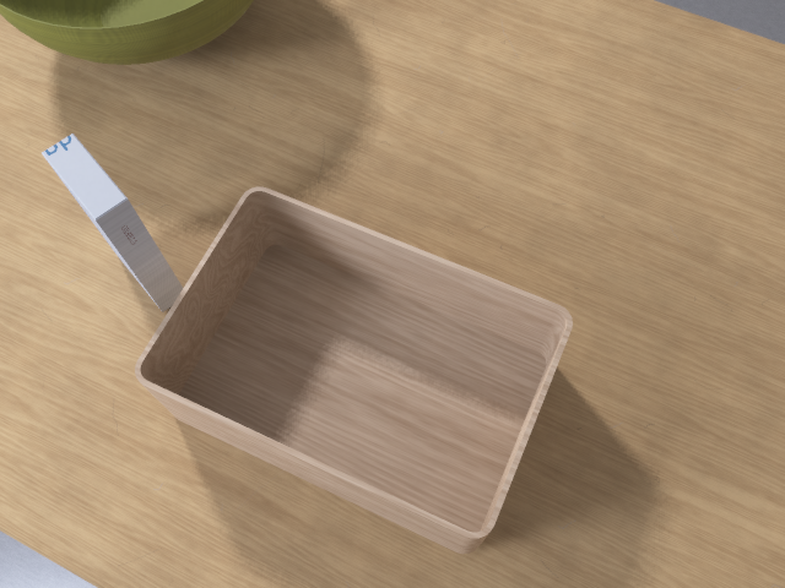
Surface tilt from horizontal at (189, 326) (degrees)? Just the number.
90
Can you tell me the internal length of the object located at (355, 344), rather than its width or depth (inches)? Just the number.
8.9
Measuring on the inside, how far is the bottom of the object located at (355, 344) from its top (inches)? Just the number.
3.0
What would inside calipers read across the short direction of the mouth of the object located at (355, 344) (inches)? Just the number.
5.7
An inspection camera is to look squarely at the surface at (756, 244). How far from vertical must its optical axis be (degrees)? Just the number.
0
